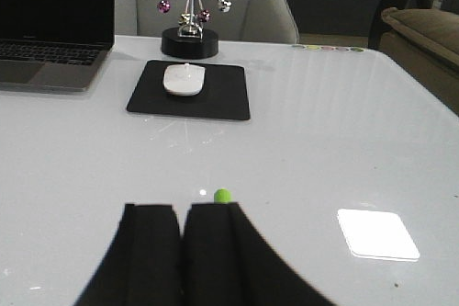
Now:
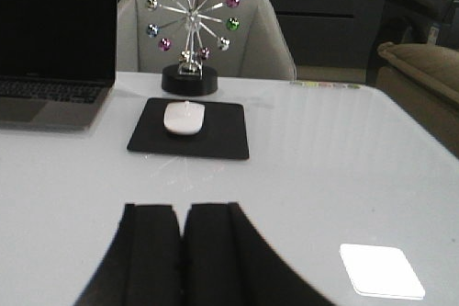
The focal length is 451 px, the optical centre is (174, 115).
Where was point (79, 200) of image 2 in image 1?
[78, 160]
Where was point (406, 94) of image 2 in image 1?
[408, 60]
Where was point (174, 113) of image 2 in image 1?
[174, 75]
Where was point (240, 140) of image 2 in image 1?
[241, 102]
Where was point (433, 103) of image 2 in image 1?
[436, 69]
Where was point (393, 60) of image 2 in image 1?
[396, 25]
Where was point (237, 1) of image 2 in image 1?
out of view
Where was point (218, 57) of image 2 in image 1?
[219, 19]
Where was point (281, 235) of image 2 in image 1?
[281, 194]
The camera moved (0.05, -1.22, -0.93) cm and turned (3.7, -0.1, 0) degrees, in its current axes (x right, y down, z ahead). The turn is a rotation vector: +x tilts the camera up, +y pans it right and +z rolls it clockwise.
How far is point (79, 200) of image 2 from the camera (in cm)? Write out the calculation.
In image 1: (78, 160)
Lens distortion: small
With the camera's turn undone = (78, 160) rotated by (-3.7, 0.1, 0) degrees = (78, 190)
Disparity in y = 190 - 200 = -10 px
Pixels from centre = 190 - 115 = 75 px
Depth = (focal length * move down - pixels from centre * move ahead) / disparity = (451 * (-1.22) - 75 * (-0.93)) / (-10) = (-550.22 - (-69.75)) / (-10) = -480.47 / (-10) = 48.0 cm
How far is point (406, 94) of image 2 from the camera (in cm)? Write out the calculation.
In image 1: (408, 60)
Lens distortion: small
With the camera's turn undone = (408, 60) rotated by (-3.7, 0.1, 0) degrees = (408, 89)
Disparity in y = 89 - 94 = -5 px, too small to triangulate
Estimated depth ≈ 143.4 cm
